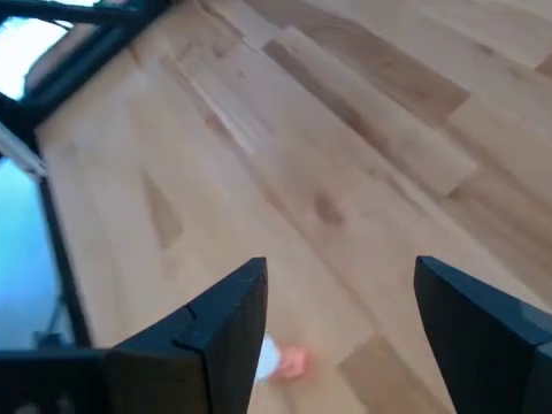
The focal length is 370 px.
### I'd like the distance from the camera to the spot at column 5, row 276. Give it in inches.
18.8 inches

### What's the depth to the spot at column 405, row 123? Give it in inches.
12.2 inches

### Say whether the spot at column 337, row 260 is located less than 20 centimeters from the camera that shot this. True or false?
false

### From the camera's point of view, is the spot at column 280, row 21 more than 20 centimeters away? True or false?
true

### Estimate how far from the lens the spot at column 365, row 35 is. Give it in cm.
37.1 centimeters

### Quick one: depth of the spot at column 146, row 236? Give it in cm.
39.5 centimeters

